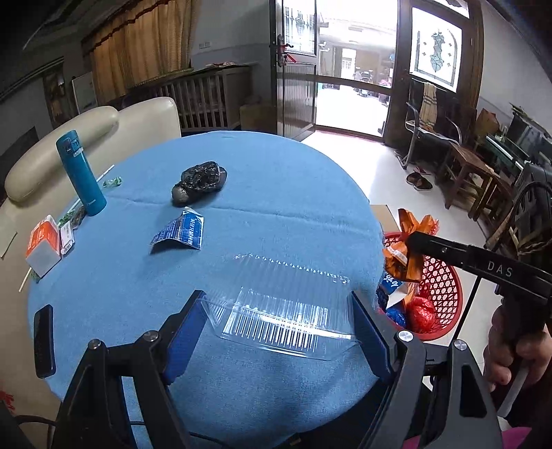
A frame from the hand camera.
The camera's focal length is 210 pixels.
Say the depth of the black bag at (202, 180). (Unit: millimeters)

357mm

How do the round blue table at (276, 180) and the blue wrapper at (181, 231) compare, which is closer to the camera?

the blue wrapper

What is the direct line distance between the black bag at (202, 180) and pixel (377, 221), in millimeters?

325mm

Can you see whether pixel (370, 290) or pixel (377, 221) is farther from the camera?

pixel (377, 221)

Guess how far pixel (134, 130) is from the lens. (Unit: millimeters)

617mm

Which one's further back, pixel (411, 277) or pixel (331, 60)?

pixel (331, 60)

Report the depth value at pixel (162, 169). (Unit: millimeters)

487mm

